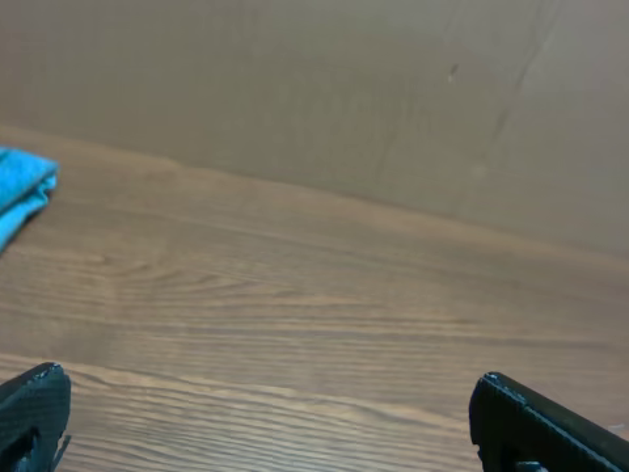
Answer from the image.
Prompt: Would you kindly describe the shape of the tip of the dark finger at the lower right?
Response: Rounded at the corner.

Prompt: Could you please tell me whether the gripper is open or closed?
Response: It is open.

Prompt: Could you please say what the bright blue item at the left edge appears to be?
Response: It appears to be a piece of folded blue cloth.

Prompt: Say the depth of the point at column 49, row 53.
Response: 49.6 centimeters, roughly.

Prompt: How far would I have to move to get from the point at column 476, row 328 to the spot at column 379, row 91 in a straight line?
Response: It's about 32.9 centimeters.

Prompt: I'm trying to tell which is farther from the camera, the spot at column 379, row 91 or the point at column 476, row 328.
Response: The spot at column 379, row 91 is the more distant one.

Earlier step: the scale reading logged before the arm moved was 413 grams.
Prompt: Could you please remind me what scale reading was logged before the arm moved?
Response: 413 grams.

